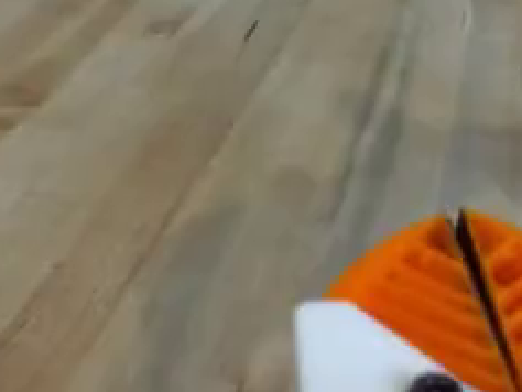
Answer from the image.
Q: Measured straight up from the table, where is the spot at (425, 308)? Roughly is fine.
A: 209 millimetres
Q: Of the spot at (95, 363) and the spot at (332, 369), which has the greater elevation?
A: the spot at (332, 369)
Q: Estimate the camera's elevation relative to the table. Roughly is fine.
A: 286 millimetres
